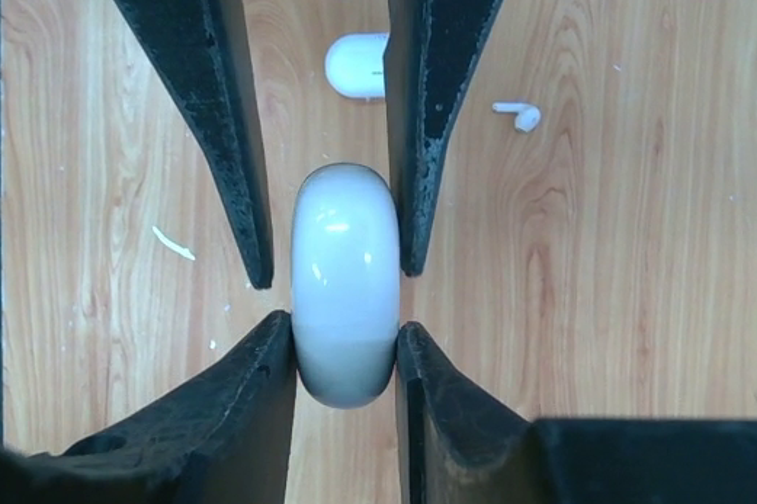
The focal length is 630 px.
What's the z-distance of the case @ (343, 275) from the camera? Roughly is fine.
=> The scene depth at the case @ (343, 275) is 12 cm.
